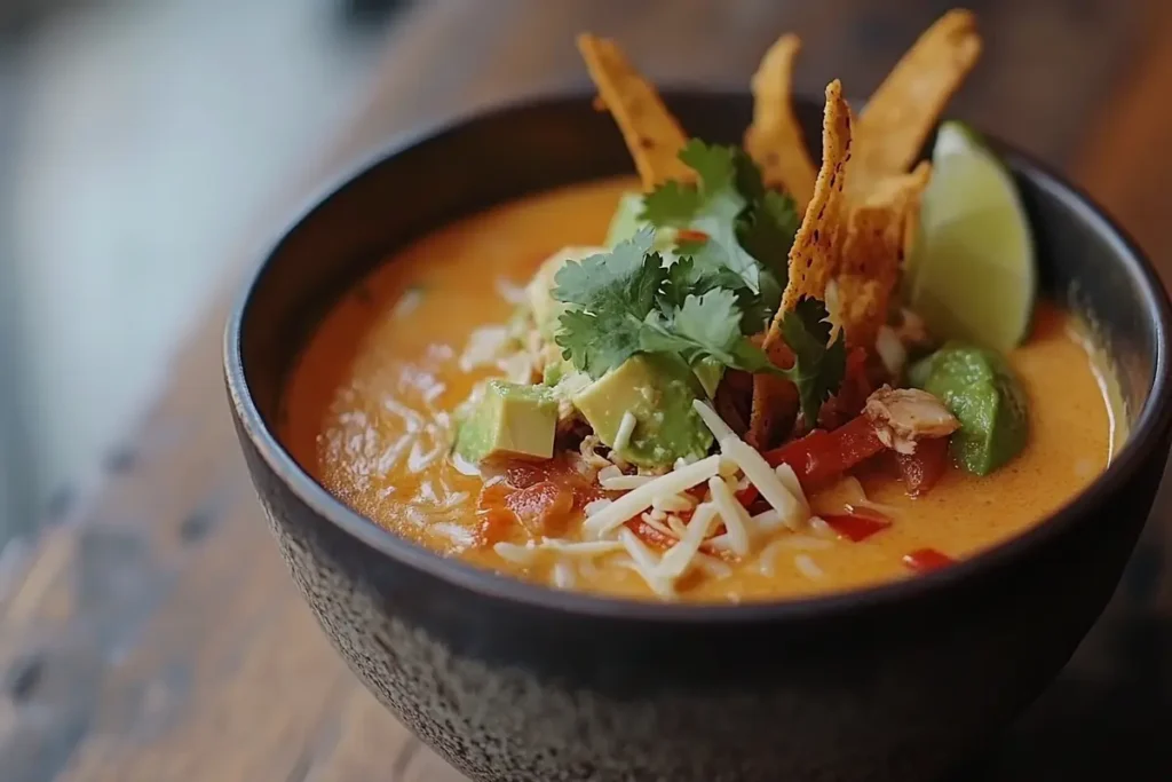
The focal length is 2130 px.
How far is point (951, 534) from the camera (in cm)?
34.1
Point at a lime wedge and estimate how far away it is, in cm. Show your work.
Pixel: (973, 246)
Endpoints: (961, 125), (982, 345)
Span in the image = √((982 - 961)² + (345 - 125)²) = 221 px
Physical span ≈ 4.2 cm
Depth = focal length × physical span / span in the image = 2130 × 4.2 / 221 = 40.5 cm
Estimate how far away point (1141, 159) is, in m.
0.51
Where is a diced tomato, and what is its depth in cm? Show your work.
Pixel: (828, 451)
Endpoints: (770, 465), (878, 436)
Span in the image = √((878 - 770)² + (465 - 436)²) = 112 px
Physical span ≈ 1.8 cm
Depth = focal length × physical span / span in the image = 2130 × 1.8 / 112 = 34.2 cm
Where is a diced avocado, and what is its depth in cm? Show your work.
Pixel: (649, 410)
Endpoints: (590, 385), (712, 439)
Span in the image = √((712 - 590)² + (439 - 385)²) = 133 px
Physical span ≈ 2.2 cm
Depth = focal length × physical span / span in the image = 2130 × 2.2 / 133 = 35.2 cm
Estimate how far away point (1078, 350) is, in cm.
39.3
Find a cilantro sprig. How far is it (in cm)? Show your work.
Pixel: (687, 316)
Endpoints: (553, 289), (844, 354)
Span in the image = √((844 - 553)² + (354 - 289)²) = 298 px
Physical span ≈ 4.9 cm
Depth = focal length × physical span / span in the image = 2130 × 4.9 / 298 = 35.0 cm
